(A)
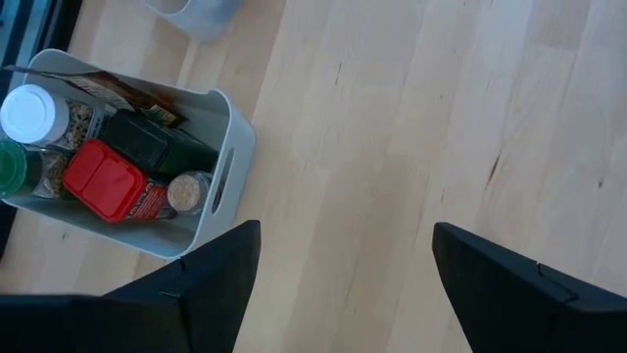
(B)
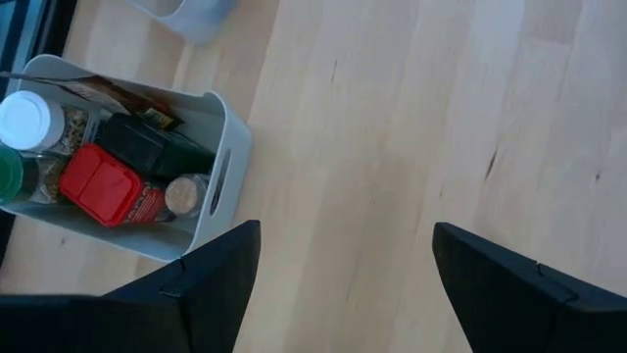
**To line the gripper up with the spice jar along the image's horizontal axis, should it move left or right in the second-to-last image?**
left

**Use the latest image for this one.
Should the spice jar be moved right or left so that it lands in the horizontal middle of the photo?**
right

